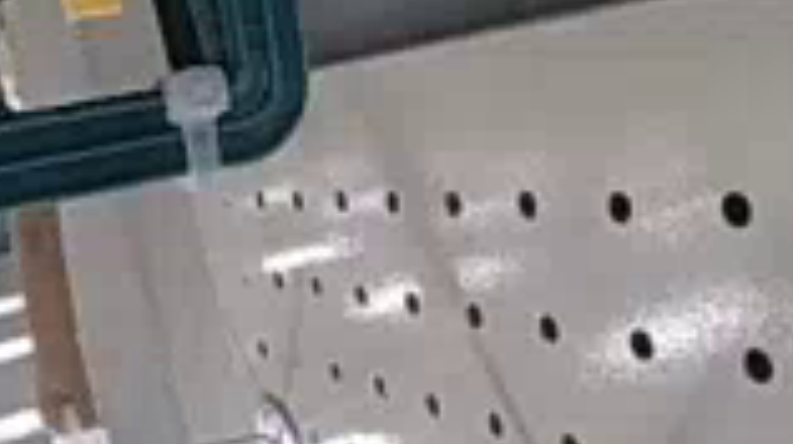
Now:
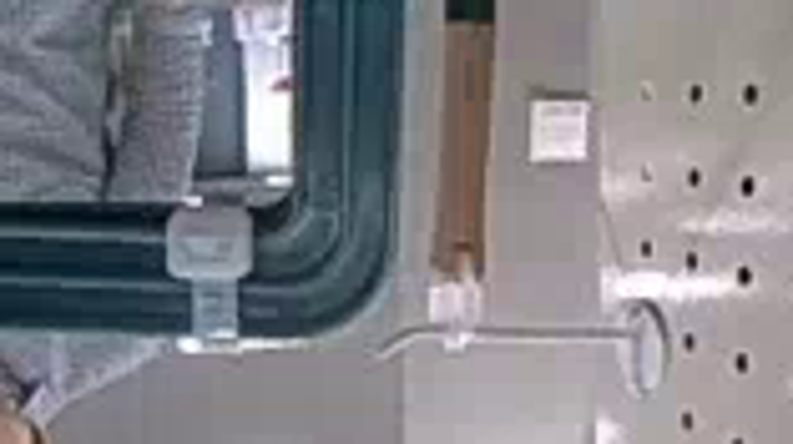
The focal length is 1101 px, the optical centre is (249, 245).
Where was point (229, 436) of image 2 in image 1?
out of view
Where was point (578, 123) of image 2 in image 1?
hidden
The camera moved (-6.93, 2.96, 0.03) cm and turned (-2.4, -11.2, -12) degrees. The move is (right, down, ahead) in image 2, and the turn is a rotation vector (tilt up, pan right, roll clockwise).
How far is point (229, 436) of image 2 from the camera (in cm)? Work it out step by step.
Match in image 1: out of view, so can't triangulate
Depth by eye ~ 343.4 cm
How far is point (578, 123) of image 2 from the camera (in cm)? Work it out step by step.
Match in image 1: hidden, so can't triangulate
Depth by eye ~ 216.1 cm
